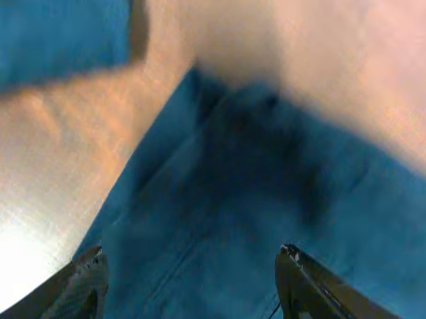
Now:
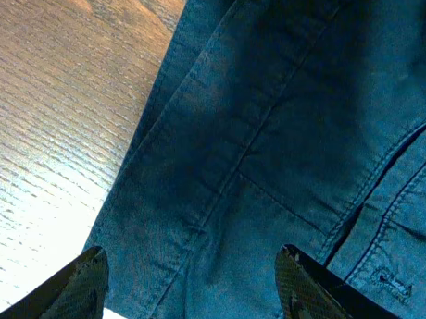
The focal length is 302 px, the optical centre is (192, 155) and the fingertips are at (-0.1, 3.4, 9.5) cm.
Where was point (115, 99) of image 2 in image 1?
[73, 203]
